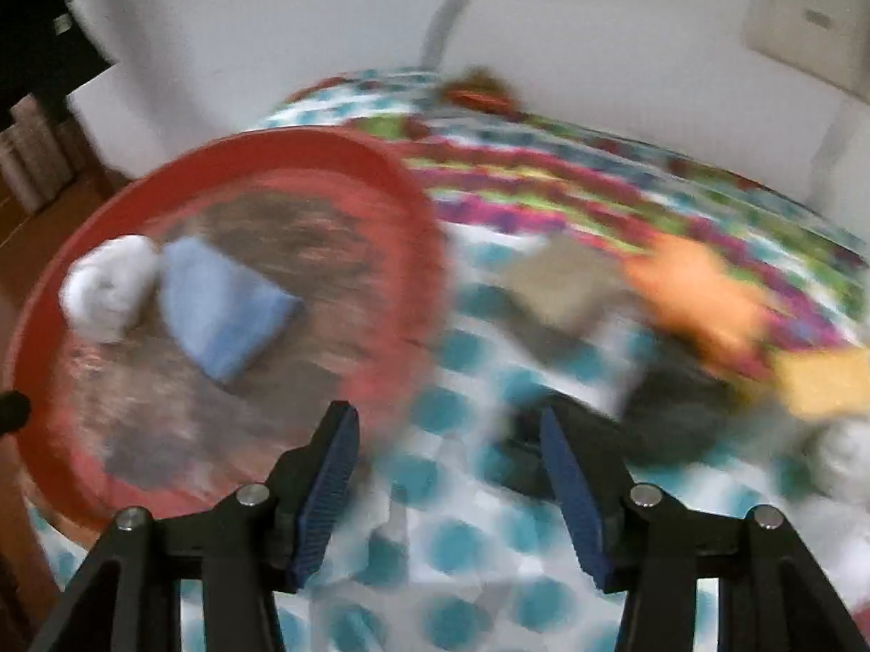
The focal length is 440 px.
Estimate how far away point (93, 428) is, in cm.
19.3
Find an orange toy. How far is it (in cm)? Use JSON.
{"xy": [704, 294], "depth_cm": 18.3}
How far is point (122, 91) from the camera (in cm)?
90.2
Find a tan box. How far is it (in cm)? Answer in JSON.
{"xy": [562, 287], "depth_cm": 18.6}
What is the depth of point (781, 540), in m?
0.05
